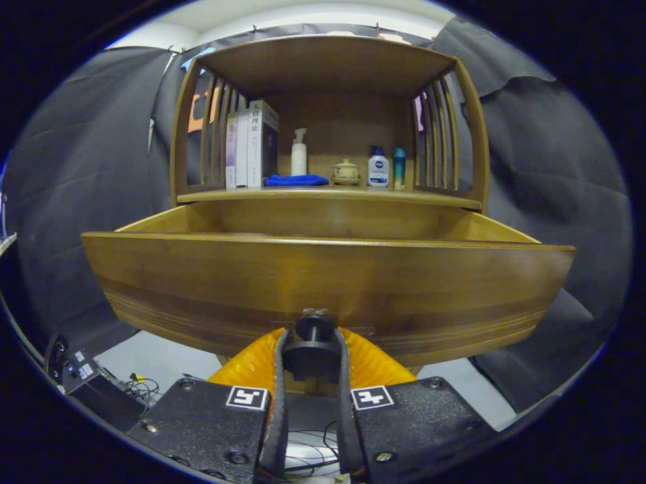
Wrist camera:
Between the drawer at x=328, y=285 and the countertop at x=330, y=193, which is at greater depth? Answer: the countertop
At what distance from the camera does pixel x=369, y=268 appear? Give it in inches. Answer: The camera is 5 in from pixel x=369, y=268.
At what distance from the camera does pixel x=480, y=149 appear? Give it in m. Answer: Roughly 0.27 m.
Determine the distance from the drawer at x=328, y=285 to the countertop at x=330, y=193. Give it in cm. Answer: Roughly 20 cm in a straight line.
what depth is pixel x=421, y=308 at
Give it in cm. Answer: 15 cm, roughly.
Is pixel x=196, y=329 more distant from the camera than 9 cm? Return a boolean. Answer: True
